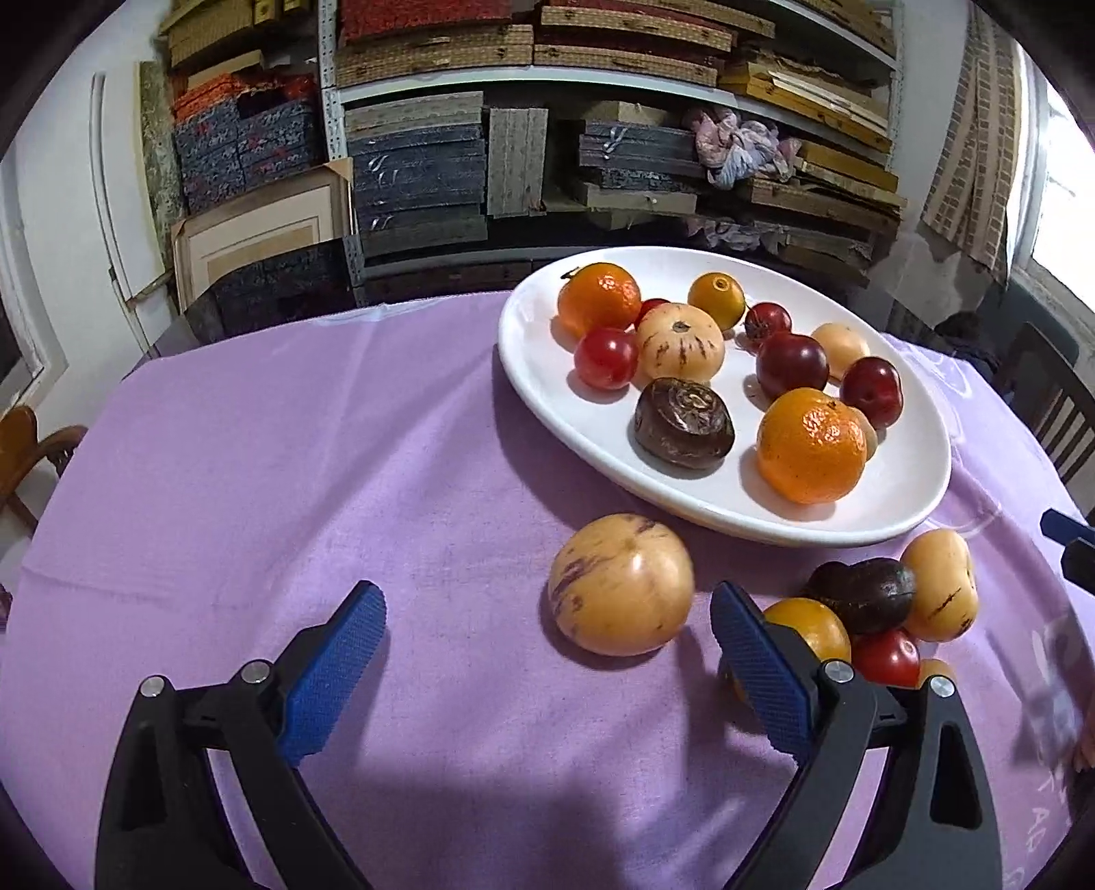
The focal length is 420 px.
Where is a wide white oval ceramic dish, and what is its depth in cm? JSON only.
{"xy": [903, 483], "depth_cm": 15.0}
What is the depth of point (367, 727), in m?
0.103
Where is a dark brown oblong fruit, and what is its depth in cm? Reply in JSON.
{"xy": [682, 422], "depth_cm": 15.6}
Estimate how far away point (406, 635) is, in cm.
12.5
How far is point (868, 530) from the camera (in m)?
0.112
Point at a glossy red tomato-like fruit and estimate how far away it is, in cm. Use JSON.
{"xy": [606, 357], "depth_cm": 18.5}
